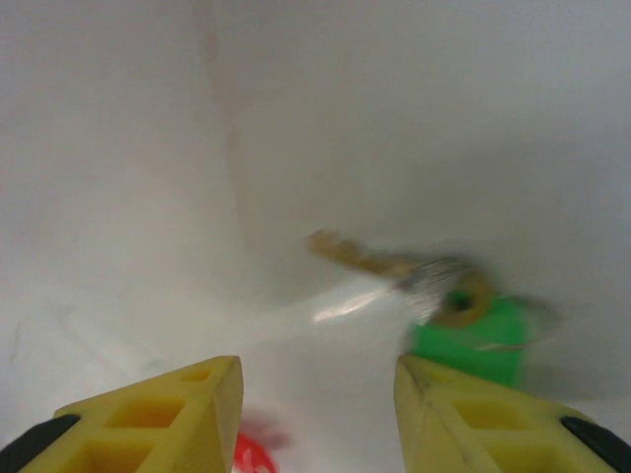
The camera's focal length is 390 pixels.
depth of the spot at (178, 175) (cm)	9.2
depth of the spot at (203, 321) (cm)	11.4
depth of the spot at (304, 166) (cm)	7.9
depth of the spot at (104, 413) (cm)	6.5
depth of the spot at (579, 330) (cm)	7.5
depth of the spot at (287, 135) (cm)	7.7
